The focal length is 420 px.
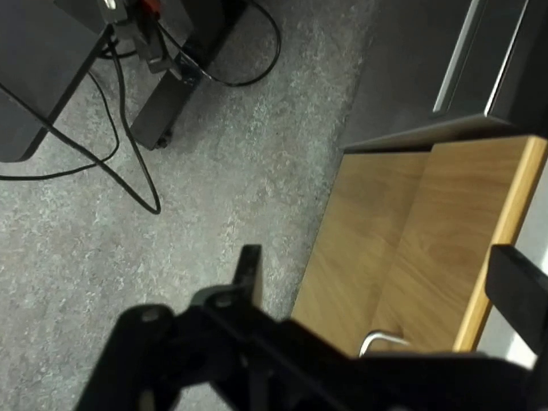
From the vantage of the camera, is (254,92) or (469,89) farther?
(254,92)

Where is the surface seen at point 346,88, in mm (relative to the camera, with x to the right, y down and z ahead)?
(190, -305, 1082)

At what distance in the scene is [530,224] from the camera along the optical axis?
0.249 meters

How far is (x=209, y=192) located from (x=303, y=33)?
0.474 meters

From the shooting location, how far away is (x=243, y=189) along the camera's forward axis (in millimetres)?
1101

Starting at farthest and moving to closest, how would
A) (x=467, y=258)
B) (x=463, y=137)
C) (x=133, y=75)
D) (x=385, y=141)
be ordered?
(x=133, y=75)
(x=385, y=141)
(x=463, y=137)
(x=467, y=258)

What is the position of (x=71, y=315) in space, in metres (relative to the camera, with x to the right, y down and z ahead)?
(-0.530, 0.290, 1.123)

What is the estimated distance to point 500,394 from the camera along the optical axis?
0.082 m

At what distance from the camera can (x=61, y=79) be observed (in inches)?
13.42

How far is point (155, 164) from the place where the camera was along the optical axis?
3.565 feet

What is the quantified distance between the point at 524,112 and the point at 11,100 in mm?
383

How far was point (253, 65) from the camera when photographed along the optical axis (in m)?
1.067

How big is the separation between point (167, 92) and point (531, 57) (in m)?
0.861

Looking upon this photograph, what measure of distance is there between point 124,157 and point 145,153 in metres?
0.055

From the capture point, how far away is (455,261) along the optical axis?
0.308 meters

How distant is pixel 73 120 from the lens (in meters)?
1.068

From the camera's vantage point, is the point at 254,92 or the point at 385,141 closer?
the point at 385,141
